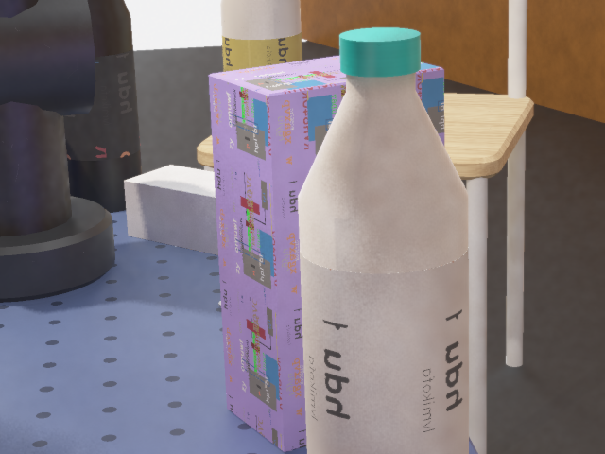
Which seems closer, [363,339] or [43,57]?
[363,339]

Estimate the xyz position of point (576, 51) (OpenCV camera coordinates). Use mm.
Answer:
(787, -504, 4109)

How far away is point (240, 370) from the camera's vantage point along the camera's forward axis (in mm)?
684

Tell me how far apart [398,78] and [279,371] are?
0.178 m

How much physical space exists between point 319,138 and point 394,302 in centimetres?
12.3

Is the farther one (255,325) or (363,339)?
(255,325)

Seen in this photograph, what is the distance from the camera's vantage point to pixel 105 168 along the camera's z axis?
1031 millimetres

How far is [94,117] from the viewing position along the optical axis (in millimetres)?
1019

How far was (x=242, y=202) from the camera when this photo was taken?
0.649 m

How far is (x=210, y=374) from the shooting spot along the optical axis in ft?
2.460

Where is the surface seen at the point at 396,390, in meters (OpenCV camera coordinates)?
(0.035, 0.061, 0.536)

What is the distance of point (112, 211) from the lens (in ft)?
3.418

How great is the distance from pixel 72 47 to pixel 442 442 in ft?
1.312

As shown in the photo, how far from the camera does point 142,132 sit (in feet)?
13.568

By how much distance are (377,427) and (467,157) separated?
141.3cm

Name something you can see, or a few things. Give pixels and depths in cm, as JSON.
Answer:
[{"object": "bottle", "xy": [384, 266], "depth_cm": 52.2}]

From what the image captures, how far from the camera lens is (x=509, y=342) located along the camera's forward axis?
239.8cm

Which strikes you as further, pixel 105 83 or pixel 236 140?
pixel 105 83
